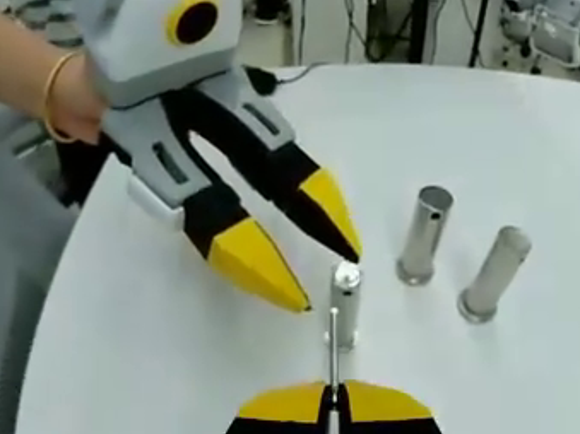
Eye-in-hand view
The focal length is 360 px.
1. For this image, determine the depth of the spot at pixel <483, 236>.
24.2 centimetres
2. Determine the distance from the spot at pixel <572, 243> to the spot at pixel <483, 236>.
8.5 centimetres
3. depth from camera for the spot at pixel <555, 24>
154.8 centimetres
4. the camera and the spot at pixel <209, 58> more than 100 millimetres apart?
yep
